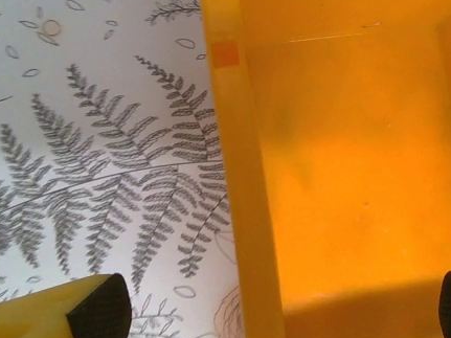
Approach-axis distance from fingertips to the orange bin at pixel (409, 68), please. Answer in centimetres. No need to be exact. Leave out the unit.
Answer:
12
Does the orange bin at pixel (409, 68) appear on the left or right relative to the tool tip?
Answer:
right
